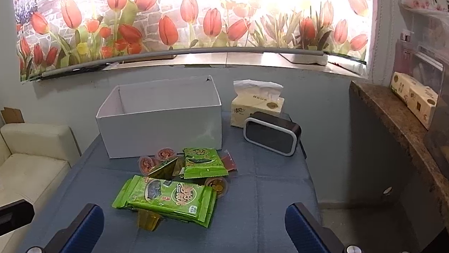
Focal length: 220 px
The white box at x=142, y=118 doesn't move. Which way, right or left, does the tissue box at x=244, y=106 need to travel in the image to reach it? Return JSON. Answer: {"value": "left"}
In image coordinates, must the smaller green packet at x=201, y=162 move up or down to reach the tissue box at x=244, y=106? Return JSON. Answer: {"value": "up"}
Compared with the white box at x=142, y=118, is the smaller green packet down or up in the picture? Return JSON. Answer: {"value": "down"}
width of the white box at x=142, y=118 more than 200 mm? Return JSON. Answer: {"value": true}
